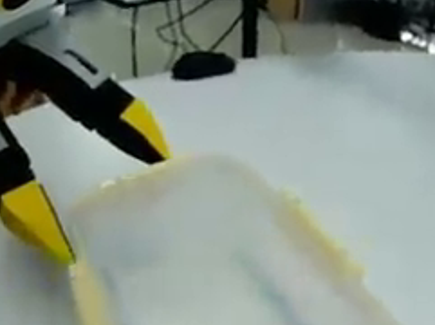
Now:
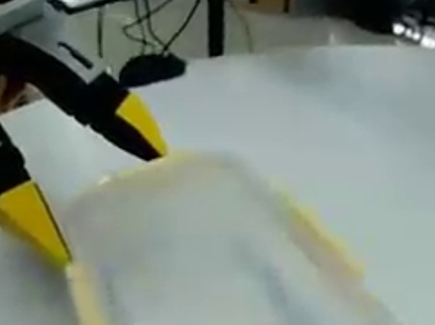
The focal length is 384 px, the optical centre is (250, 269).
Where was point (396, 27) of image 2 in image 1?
[403, 35]
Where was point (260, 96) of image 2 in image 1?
[308, 94]
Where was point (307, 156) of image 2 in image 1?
[362, 146]
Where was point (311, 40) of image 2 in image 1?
[322, 46]
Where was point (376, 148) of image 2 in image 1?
[418, 142]
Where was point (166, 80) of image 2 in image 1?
[216, 76]
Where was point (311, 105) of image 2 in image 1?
[355, 104]
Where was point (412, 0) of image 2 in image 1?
[419, 8]
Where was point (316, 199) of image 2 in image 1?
[377, 181]
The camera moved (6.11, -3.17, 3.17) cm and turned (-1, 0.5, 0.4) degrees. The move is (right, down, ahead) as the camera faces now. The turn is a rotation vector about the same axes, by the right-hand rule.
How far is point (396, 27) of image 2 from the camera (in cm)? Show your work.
In image 1: (403, 35)
Lens distortion: too large to triangulate
Estimated depth ≈ 375.6 cm
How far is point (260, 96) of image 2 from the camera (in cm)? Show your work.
In image 1: (308, 94)
Lens distortion: too large to triangulate
Estimated depth ≈ 44.6 cm
